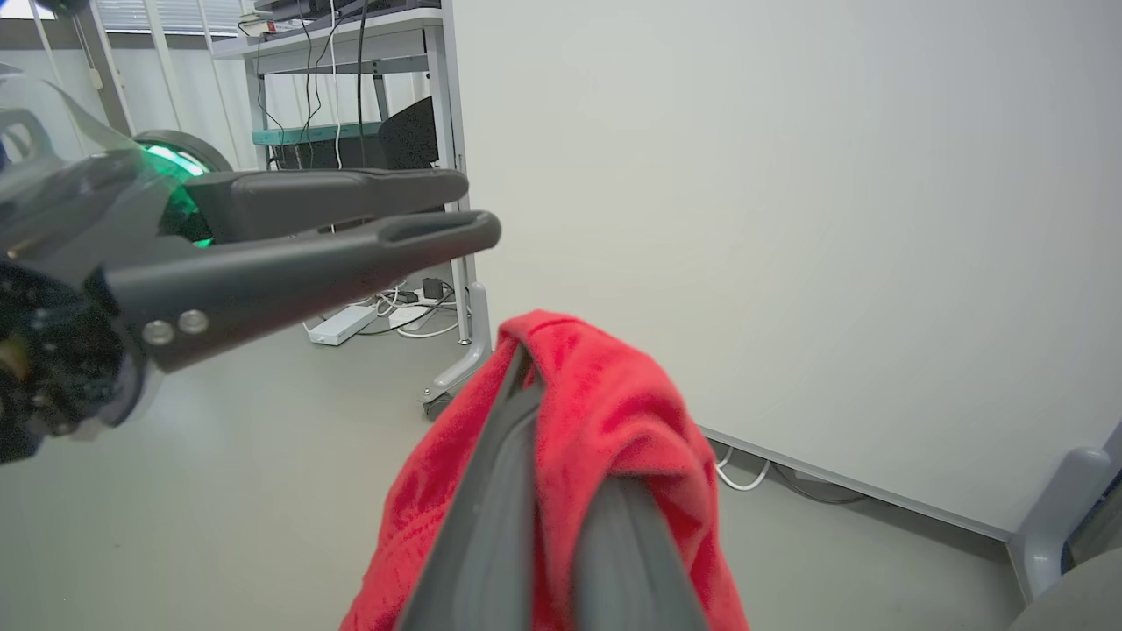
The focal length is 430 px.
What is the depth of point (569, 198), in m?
0.73
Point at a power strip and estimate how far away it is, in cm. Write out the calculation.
Position in the image: (348, 325)
Opposite edges: (316, 342), (373, 307)
Apparent size = sqrt((373 - 316)^2 + (342 - 307)^2) = 67 px
True size: about 19.5 cm
Depth = focal length * true size / apparent size = 430 * 19.5 / 67 = 125.1 cm
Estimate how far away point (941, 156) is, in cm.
45.1
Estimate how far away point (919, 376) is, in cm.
54.6
